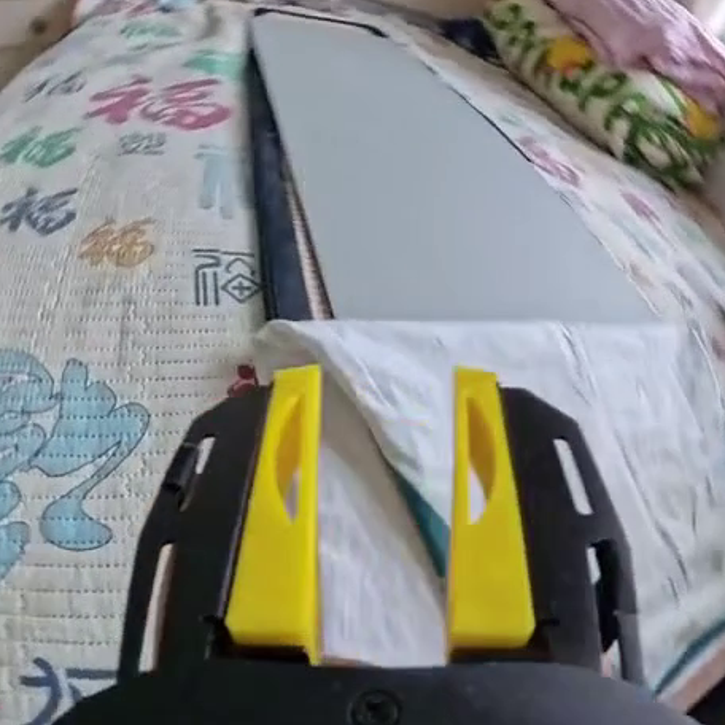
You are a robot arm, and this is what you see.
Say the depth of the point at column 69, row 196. Approximately 45 cm
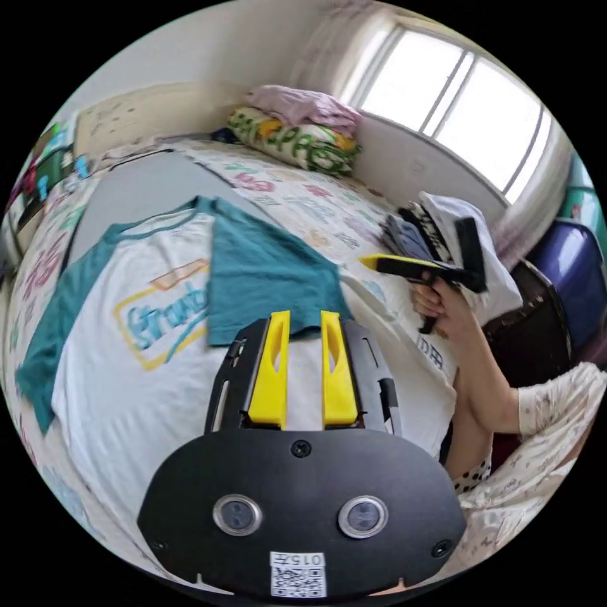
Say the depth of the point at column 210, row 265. Approximately 29 cm
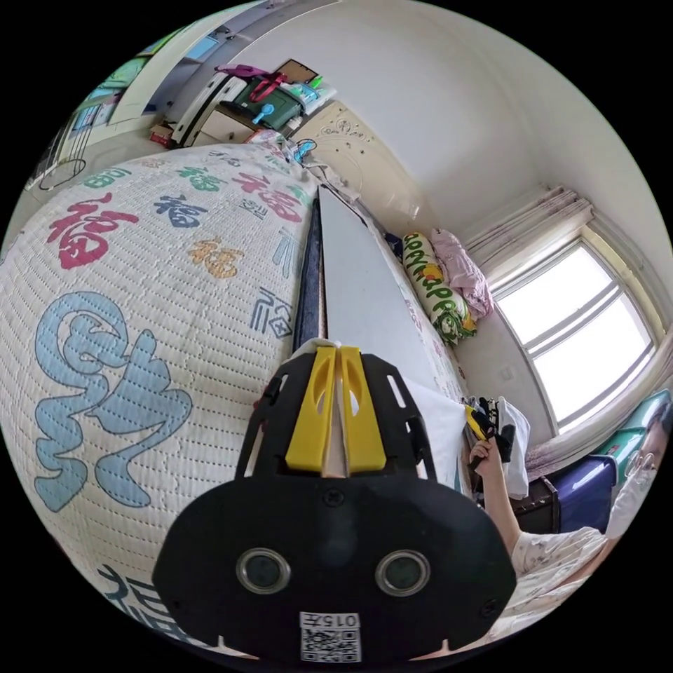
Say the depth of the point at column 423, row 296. Approximately 159 cm
